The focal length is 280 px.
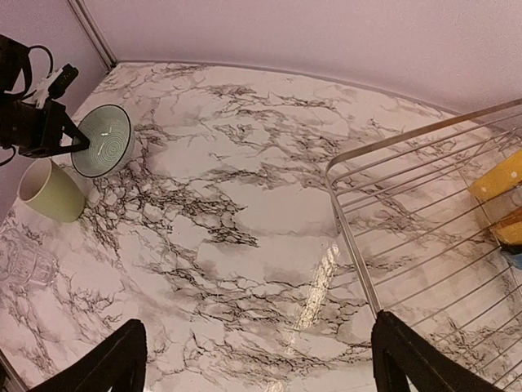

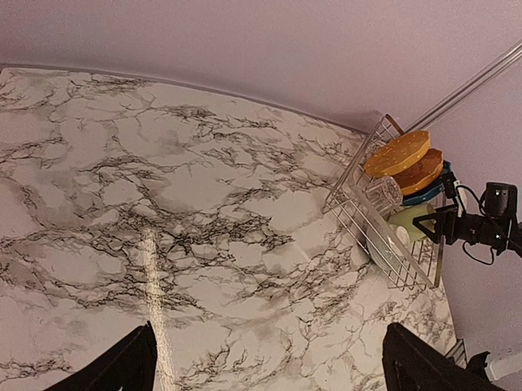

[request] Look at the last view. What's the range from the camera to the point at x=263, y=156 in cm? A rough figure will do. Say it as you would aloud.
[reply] Fifty-three centimetres
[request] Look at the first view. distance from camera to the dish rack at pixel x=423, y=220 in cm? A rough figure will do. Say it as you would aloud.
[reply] Thirty-two centimetres
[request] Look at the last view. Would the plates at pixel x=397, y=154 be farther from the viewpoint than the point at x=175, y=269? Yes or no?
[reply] Yes
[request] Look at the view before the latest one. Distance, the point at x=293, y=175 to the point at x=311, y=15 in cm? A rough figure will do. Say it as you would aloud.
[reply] Twenty-seven centimetres
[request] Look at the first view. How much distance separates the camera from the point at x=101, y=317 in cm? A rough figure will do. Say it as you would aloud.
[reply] Thirty-two centimetres
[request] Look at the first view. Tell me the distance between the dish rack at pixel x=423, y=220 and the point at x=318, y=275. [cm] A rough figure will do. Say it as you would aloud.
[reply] Sixteen centimetres
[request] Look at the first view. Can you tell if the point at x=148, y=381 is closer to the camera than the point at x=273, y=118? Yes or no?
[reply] Yes
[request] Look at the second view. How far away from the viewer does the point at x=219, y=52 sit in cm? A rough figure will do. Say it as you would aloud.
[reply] Forty-seven centimetres
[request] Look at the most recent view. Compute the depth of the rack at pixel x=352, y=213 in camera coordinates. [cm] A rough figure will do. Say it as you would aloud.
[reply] Fifty-nine centimetres
